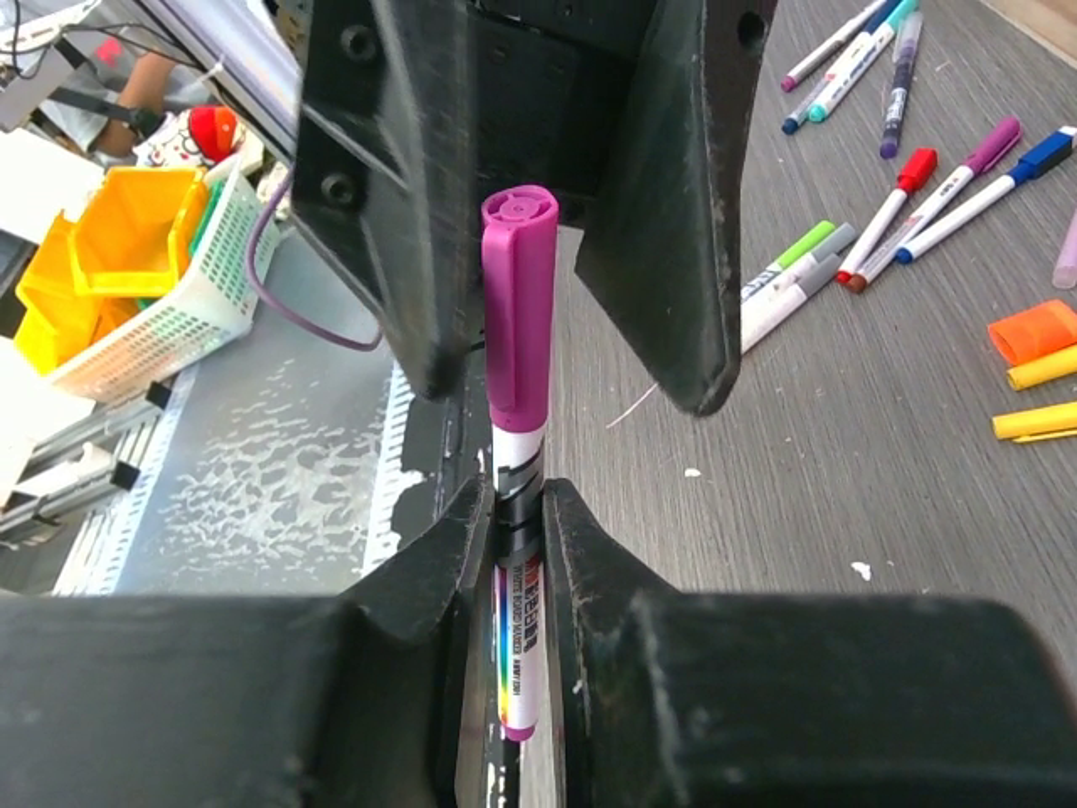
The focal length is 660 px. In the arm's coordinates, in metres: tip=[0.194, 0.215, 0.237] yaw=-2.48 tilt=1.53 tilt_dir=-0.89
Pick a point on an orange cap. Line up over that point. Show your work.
Orange cap: at (1040, 329)
Spot straight below the gripper: (519, 490)
Gap right in the image ≈ 0.176 m
Gap up in the image ≈ 0.148 m
Image right, in the arm's axes = (cos(yaw), sin(yaw)) = (cos(-2.48), sin(-2.48)) = (-0.789, -0.614)
Image up, in the arm's axes = (-sin(yaw), cos(yaw)) = (0.614, -0.789)
Move = gap right · image right + gap up · image up = 0.176 · (-0.789, -0.614) + 0.148 · (0.614, -0.789) = (-0.048, -0.225) m
New position = tip + move = (0.194, 0.215) + (-0.048, -0.225) = (0.146, -0.010) m
Length of the move = √((-0.048)² + (-0.225)²) = 0.230 m
Already lined up (within 0.02 m)? 0.230 ≥ 0.02, so no
